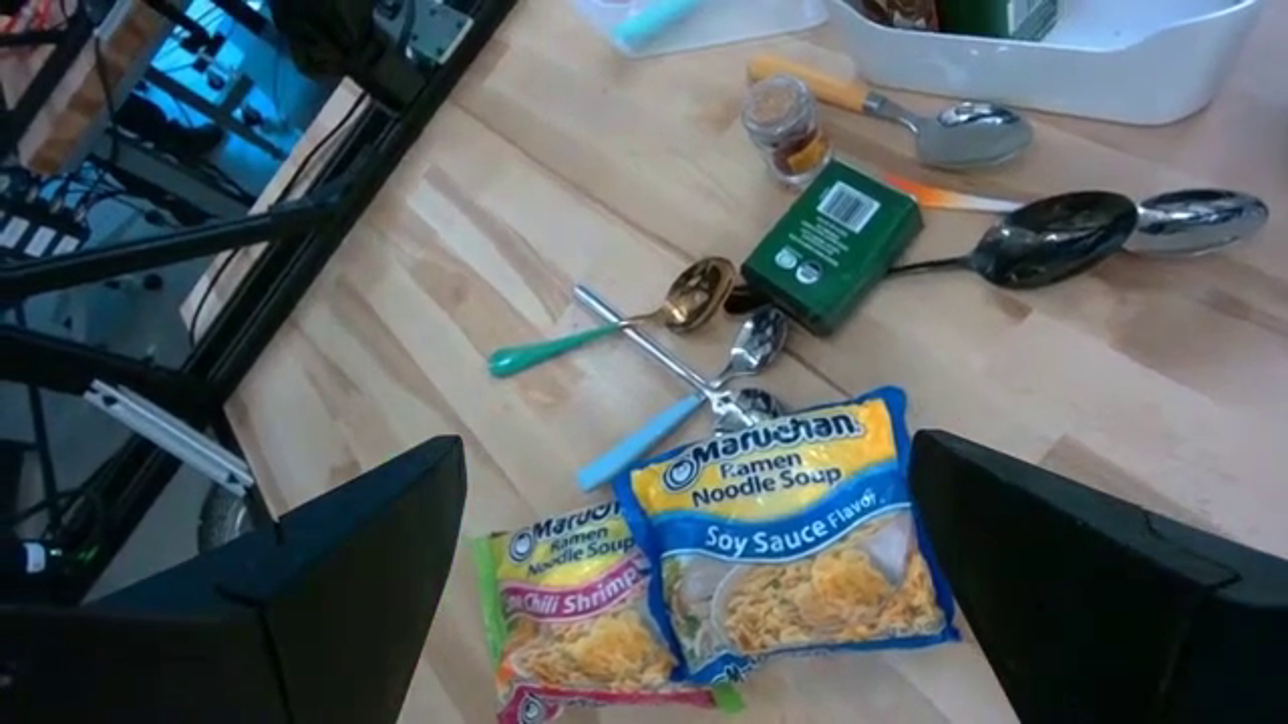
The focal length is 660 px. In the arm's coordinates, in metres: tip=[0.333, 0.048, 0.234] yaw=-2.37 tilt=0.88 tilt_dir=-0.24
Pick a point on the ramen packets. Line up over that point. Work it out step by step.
Ramen packets: pixel (789, 539)
Where the gripper would land: (948, 551)
Offset right in the image ~ -0.057 m
Offset up in the image ~ 0.005 m
Image right, in the arm's axes = (cos(yaw), sin(yaw)) = (cos(-2.37), sin(-2.37)) = (-0.717, -0.697)
Image up, in the arm's axes = (-sin(yaw), cos(yaw)) = (0.697, -0.717)
Move = offset right * image right + offset up * image up = -0.057 * (-0.717, -0.697) + 0.005 * (0.697, -0.717) = (0.044, 0.036) m
Target = tip + move = (0.333, 0.048) + (0.044, 0.036) = (0.377, 0.084) m
Length of the move = sqrt(0.044**2 + 0.036**2) = 0.057 m
Lined up already (within 0.02 m)? 0.057 >= 0.02, so no
